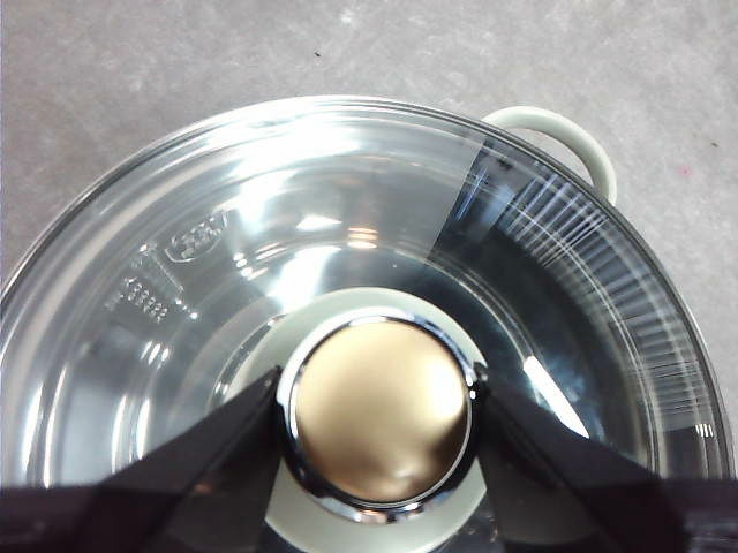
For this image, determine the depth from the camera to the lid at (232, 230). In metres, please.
0.212 metres
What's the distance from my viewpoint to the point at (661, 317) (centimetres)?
19.4 centimetres
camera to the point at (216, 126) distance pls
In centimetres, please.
19.2 centimetres
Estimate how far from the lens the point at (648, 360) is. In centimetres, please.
19.8 centimetres
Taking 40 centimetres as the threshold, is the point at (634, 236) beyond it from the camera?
no
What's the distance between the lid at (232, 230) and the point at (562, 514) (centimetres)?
16.5 centimetres
